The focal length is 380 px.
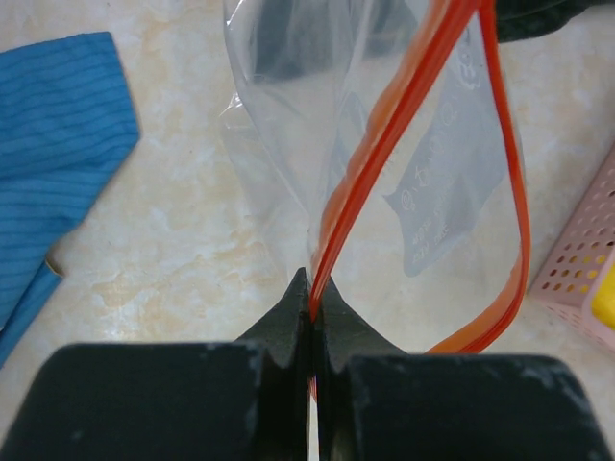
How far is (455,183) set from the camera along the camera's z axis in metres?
0.374

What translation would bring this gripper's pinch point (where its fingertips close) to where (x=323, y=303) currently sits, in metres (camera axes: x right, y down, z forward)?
(0.002, 0.002, -0.041)

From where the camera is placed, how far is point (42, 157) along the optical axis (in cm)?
33.5

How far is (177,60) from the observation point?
0.354 m

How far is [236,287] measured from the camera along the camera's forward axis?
0.349m

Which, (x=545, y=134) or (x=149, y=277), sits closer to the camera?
(x=149, y=277)

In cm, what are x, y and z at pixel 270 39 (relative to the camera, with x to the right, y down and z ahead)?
(-4.0, -18.1, 35.4)

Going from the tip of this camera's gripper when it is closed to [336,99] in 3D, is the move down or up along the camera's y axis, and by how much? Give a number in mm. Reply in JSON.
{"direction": "up", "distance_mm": 149}

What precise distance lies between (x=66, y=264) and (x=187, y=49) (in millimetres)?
229

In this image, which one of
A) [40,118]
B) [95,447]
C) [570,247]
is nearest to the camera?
[95,447]

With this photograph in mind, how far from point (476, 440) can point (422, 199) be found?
1.165ft

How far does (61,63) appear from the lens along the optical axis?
0.338 metres

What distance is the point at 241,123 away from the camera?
1.169 feet

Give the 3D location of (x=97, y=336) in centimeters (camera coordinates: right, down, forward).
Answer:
(-19.3, 9.5, 33.4)

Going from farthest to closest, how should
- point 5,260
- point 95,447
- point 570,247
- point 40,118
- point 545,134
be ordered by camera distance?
point 545,134 → point 570,247 → point 40,118 → point 5,260 → point 95,447

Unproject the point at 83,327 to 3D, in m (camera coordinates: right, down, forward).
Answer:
(-0.206, 0.087, 0.334)

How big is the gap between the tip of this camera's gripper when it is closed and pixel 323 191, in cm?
22.0

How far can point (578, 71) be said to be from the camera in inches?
15.49

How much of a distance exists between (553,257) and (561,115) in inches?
5.93

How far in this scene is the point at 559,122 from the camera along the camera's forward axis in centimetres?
38.9

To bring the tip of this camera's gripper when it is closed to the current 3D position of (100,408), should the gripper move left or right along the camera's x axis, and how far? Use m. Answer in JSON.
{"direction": "left", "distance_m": 0.019}

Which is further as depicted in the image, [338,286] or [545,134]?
[545,134]

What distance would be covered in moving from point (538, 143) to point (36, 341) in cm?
51.8

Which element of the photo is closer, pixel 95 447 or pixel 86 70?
pixel 95 447

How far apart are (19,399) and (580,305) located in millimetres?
478

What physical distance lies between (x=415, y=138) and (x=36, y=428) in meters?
0.377

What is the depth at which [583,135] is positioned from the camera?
0.391m
